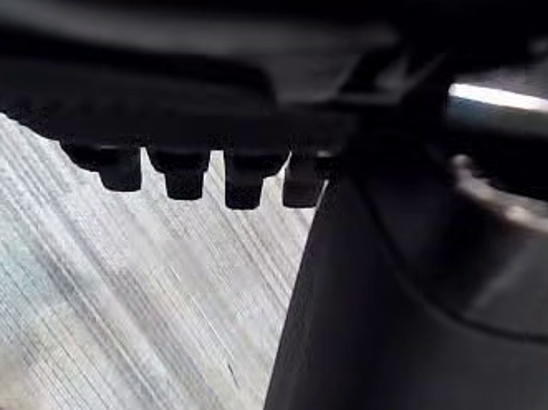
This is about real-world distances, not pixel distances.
Q: What is the Euclidean distance between the point at (53, 164) and the point at (62, 389)? Roughly is fine.
A: 25 cm
Q: Which has the lower depth value, the point at (401, 248) or the point at (5, 204)?
A: the point at (401, 248)
Q: How far does the point at (401, 311) lie from the point of view of this shot? Roughly is fine.
A: 5 cm
Q: Under 3 cm from the camera, the point at (7, 103)? True or false?
A: false
Q: Estimate the distance between the camera and the point at (62, 389). Roughly is fine.
A: 50 cm
Q: how far away is the point at (401, 248) from the point at (5, 204)
Roughly is fine.
A: 56 cm
Q: Tell me the distance from the camera to the point at (53, 164). Roughly is fine.
A: 54 cm
